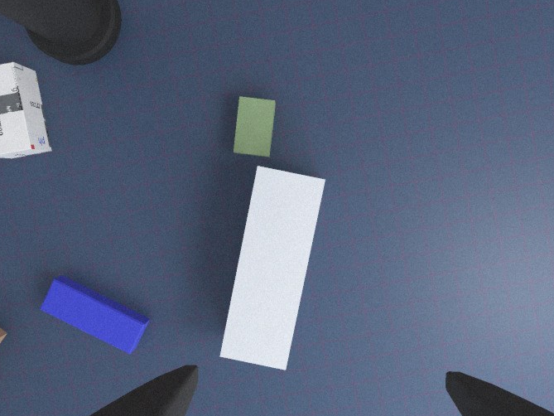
What distance is the box at pixel (12, 112) from the camera at, in millimetres? Just the number.
=> 433
Distance of the block at pixel (272, 267) from the lens, in millimetres? Just the number.
=> 419
How far would I have to move to get from the box at pixel (12, 112) to the block at pixel (272, 267) in a straight line, in millimetres? Just the number.
=> 281
Camera-to-pixel (435, 349) range, in millimetres? Just the number.
=> 477
What distance separates pixel (462, 233) from the camera, in millimetres? Just the number.
=> 469
Could you estimate how far pixel (296, 282) is from the camera, in millimetres? Just the number.
=> 419
